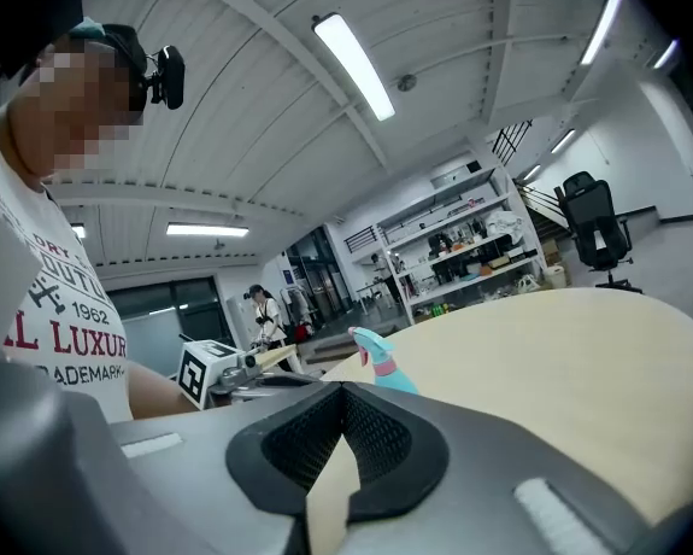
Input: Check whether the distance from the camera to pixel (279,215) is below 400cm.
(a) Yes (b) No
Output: a
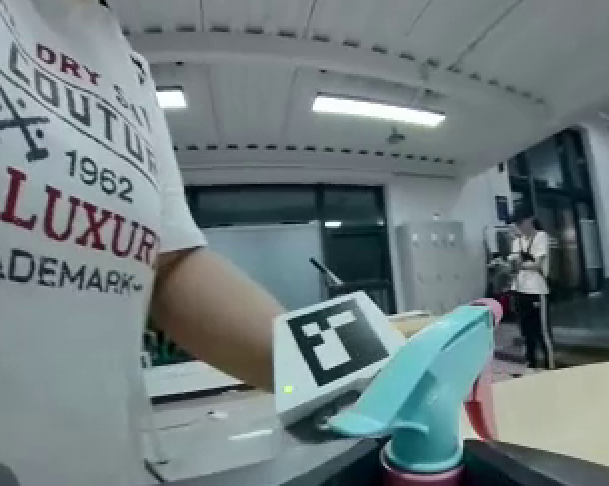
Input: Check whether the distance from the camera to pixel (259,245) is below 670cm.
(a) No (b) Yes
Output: b
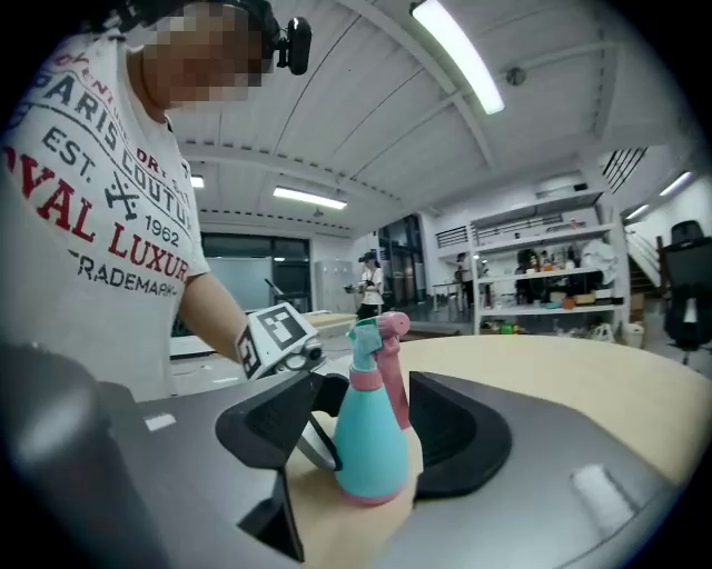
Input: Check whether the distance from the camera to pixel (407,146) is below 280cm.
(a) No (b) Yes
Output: b
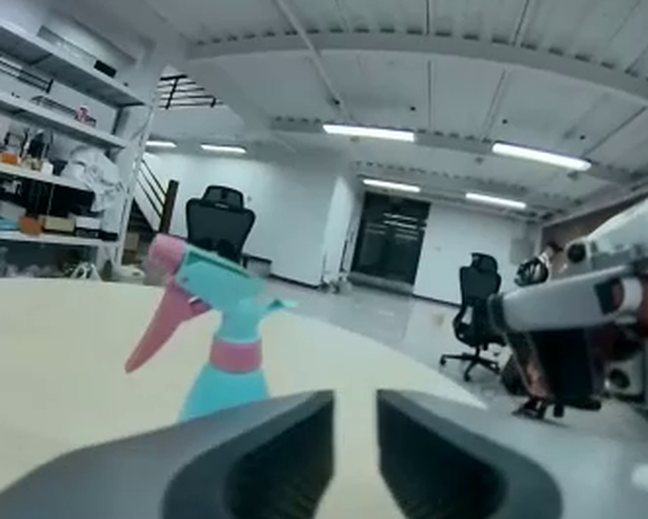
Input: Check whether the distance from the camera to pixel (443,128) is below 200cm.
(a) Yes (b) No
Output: b
